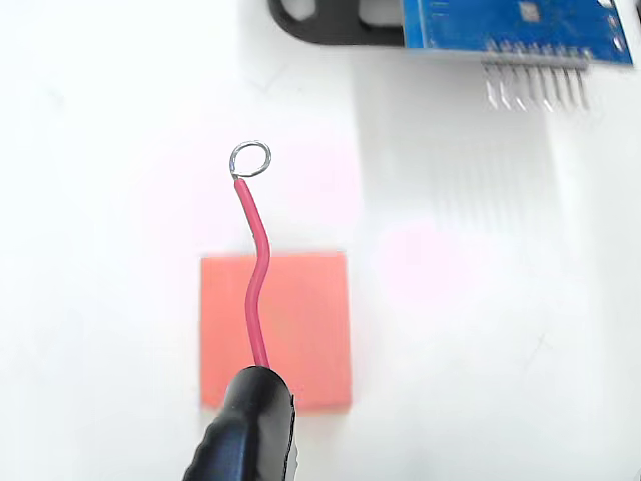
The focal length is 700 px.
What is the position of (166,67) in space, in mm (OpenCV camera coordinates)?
(-86, -87, 323)

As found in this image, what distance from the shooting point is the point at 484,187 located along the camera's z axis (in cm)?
30.3

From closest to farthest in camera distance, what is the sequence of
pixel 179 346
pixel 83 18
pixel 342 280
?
pixel 342 280
pixel 179 346
pixel 83 18

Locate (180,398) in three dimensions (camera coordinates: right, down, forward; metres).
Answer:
(-0.066, 0.065, 0.274)

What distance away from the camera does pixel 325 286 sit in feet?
0.778

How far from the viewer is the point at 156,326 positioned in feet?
0.931

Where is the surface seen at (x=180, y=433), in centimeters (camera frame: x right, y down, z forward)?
(-6.6, 7.9, 27.0)

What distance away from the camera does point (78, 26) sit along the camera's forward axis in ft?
1.093

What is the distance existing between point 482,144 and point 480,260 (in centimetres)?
5.5

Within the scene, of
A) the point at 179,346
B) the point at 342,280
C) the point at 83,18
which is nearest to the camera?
the point at 342,280

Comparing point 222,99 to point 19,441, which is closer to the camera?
point 19,441

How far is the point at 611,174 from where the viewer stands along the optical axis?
30.5cm

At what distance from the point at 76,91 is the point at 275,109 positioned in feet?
0.347

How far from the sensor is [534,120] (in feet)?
1.029

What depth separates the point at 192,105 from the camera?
0.316m

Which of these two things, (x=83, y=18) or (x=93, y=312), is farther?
(x=83, y=18)

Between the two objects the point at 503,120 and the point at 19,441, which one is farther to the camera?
the point at 503,120

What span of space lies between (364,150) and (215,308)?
4.37 inches

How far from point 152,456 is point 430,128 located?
7.51 inches

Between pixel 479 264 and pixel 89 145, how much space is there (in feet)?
0.622

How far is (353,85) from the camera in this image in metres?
0.319

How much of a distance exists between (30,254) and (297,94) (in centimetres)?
14.8

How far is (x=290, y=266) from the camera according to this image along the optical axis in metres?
0.238
